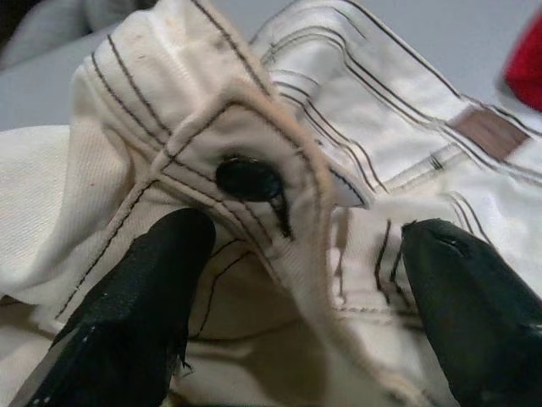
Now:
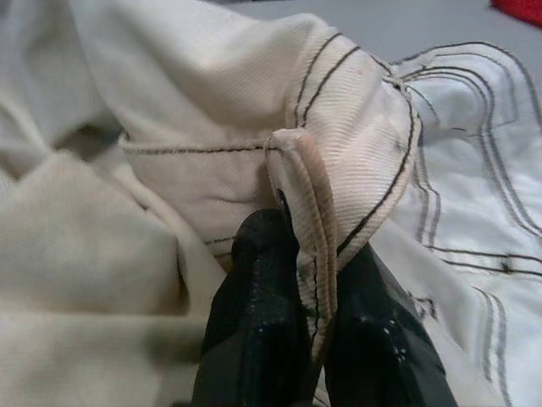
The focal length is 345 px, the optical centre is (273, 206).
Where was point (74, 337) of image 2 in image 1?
out of view
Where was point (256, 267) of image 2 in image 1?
on the gripper
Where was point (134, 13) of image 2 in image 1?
out of view
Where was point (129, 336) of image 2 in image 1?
out of view
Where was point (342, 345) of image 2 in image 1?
on the gripper
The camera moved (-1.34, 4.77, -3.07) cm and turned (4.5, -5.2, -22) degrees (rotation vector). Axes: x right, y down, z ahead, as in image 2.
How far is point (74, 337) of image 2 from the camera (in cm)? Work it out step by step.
In image 1: out of view, so can't triangulate
Depth by eye: about 7.6 cm
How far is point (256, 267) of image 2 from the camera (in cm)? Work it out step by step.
In image 1: it moves with the camera, so can't triangulate
Depth by eye: about 6.1 cm
